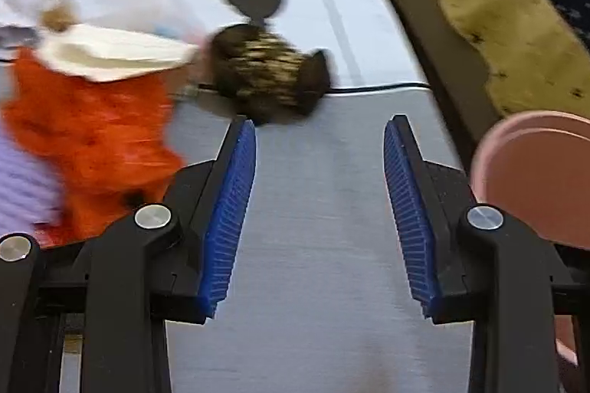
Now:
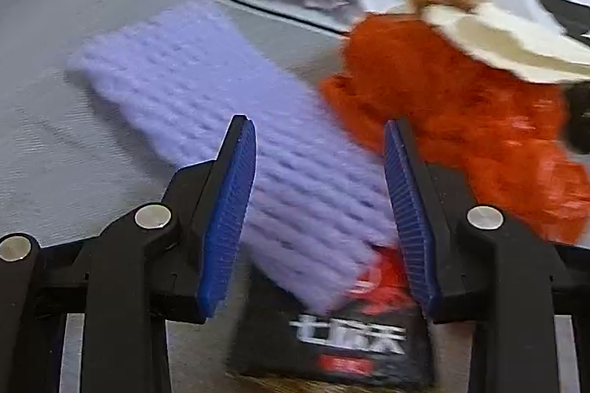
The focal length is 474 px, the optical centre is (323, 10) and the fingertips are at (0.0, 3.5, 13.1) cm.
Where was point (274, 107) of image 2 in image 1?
out of view
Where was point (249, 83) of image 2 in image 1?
out of view
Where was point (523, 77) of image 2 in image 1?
[95, 79]
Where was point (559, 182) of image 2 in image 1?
[133, 157]
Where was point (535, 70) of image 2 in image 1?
[106, 71]
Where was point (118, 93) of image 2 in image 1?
out of view
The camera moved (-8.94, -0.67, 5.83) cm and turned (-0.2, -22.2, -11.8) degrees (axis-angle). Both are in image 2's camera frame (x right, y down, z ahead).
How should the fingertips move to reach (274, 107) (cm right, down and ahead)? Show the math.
Match in image 1: out of view, so can't triangulate
Depth ≈ 18.7 cm
Right of the camera = (x - centre x) · depth / focal length = (274 - 323) · 18.7 / 474 = -1.9 cm
Down from the camera = (y - centre y) · depth / focal length = (107 - 10) · 18.7 / 474 = 3.8 cm
From the fingertips = (right, down, depth) - fingertips = (-1.9, 3.8, 18.7) - (0.0, 3.5, 13.1) = (-1.9, 0.3, 5.6) cm
Would the fingertips close on that exact spot? no
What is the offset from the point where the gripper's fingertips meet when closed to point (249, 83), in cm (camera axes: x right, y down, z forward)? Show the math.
Match in image 1: out of view, so can't triangulate
Depth ≈ 19.5 cm
Right of the camera = (x - centre x) · depth / focal length = (249 - 323) · 19.5 / 474 = -3.0 cm
Down from the camera = (y - centre y) · depth / focal length = (83 - 10) · 19.5 / 474 = 3.0 cm
From the fingertips = (right, down, depth) - fingertips = (-3.0, 3.0, 19.5) - (0.0, 3.5, 13.1) = (-3.0, -0.5, 6.4) cm
Would the fingertips close on that exact spot? no
